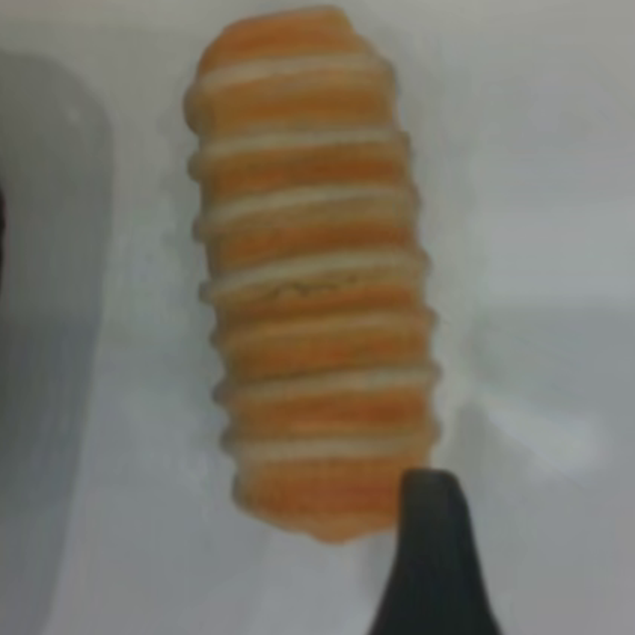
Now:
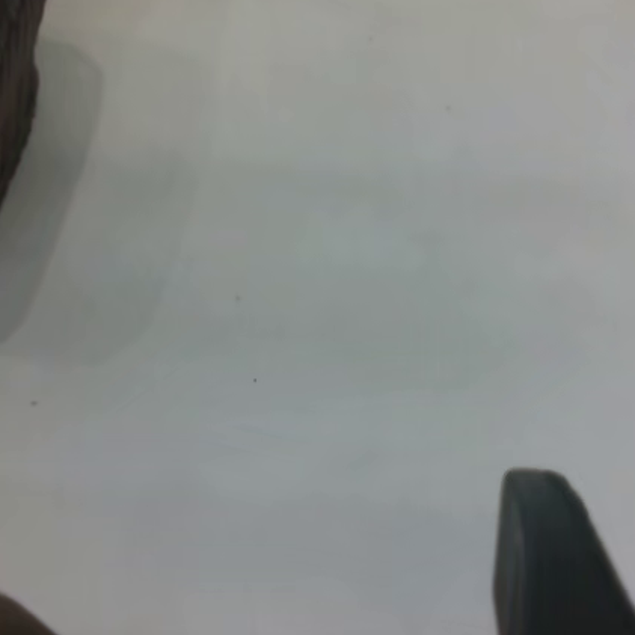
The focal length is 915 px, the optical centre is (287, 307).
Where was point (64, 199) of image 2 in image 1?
[75, 386]
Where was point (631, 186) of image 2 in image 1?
out of view
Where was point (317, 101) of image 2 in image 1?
[498, 139]
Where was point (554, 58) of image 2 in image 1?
out of view
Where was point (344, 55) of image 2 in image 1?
[543, 26]
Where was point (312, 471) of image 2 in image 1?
out of view
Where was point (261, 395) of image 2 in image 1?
out of view
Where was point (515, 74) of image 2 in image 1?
out of view
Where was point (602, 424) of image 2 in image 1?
out of view
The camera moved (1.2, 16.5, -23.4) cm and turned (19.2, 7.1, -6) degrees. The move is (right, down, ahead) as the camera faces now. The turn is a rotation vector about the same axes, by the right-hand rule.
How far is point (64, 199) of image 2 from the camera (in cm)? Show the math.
Same point in image 1: (75, 386)
Lens distortion: small
With the camera's turn undone = (75, 386) rotated by (-19.2, -7.1, 6) degrees = (-100, 694)
Shift in y = 694 - 199 = 495 px
Pixels from centre = 694 - 307 = 387 px
Depth = (focal length * move down - pixels from centre * move ahead) / shift = (915 * 16.5 - 387 * (-23.4)) / 495 = (15097.5 - (-9055.8)) / 495 = 24153.3 / 495 = 48.8 cm
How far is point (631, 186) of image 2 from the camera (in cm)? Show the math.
Same point in image 1: out of view, so can't triangulate
Estimated depth: about 49.2 cm
